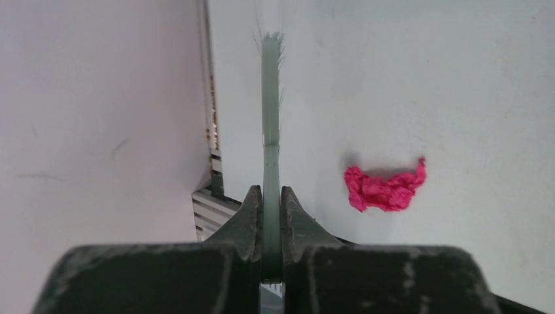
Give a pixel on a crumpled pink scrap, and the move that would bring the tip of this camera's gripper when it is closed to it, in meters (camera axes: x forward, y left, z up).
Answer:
[386,190], offset (0.145, -0.114, -0.016)

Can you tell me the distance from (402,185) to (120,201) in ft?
1.28

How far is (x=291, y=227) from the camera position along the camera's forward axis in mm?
87

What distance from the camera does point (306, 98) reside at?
0.34m

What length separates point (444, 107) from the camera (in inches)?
10.05

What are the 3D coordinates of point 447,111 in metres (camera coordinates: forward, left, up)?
(0.255, -0.154, 0.043)

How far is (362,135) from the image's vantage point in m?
0.31

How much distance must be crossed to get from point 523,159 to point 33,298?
0.56 metres

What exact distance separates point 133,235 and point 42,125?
20.9cm

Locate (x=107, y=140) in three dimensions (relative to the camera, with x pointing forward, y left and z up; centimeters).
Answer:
(38.4, 23.6, 2.4)

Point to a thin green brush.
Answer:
(271, 118)

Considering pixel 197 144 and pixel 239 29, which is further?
pixel 197 144

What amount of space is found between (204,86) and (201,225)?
261 mm

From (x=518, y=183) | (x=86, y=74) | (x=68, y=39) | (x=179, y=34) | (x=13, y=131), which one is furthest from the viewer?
(x=179, y=34)

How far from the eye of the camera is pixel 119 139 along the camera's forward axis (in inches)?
15.62

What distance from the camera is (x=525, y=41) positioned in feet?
0.70

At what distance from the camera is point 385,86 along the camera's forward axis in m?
0.28

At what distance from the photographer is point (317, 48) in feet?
1.02

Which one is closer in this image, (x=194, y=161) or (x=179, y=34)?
(x=179, y=34)
